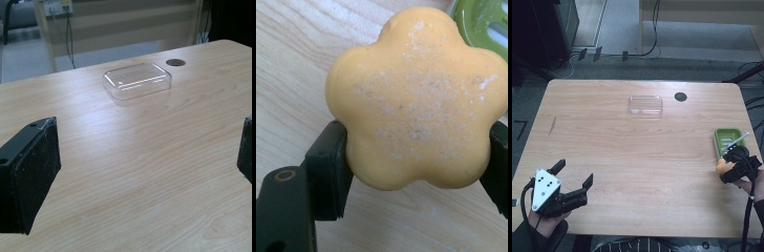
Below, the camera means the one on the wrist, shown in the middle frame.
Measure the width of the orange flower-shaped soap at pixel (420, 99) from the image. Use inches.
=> Something like 2.4 inches.
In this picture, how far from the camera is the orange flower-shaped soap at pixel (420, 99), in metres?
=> 0.071 metres, roughly.
